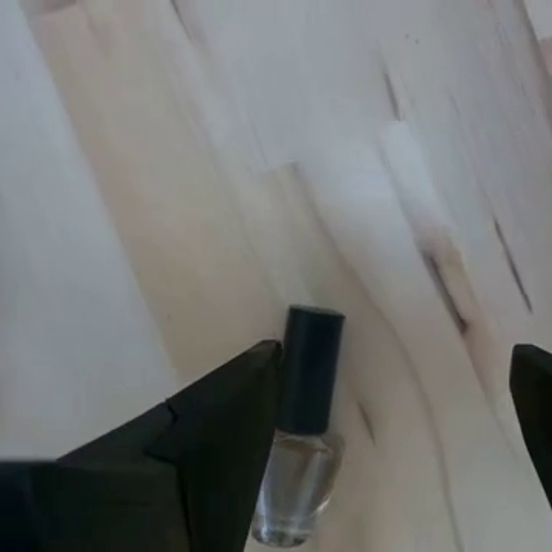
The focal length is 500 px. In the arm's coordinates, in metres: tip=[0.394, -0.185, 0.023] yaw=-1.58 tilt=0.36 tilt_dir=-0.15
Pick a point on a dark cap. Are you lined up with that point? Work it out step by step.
Dark cap: pixel (313, 328)
Where the gripper would land: (379, 341)
Error right in the image ≈ -0.019 m
Error up in the image ≈ 0.005 m
Image right, in the arm's axes = (cos(yaw), sin(yaw)) = (cos(-1.58), sin(-1.58)) = (-0.009, -1.000)
Image up, in the arm's axes = (-sin(yaw), cos(yaw)) = (1.000, -0.009)
Move = error right · image right + error up · image up = -0.019 · (-0.009, -1.000) + 0.005 · (1.000, -0.009) = (0.005, 0.019) m
New position = tip + move = (0.394, -0.185) + (0.005, 0.019) = (0.399, -0.166) m
Distance to move = √(0.005² + 0.019²) = 0.01965 m
Lined up (within 0.02 m)? 0.01965 < 0.02, so yes
